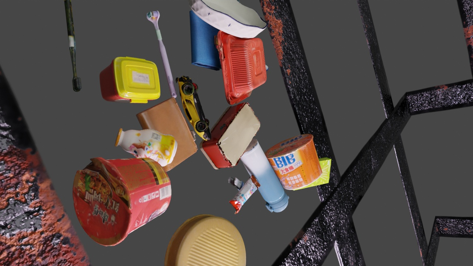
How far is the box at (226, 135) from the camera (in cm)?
83.6
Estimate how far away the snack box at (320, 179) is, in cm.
108.7
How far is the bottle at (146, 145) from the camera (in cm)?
63.5
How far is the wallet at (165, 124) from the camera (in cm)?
71.2
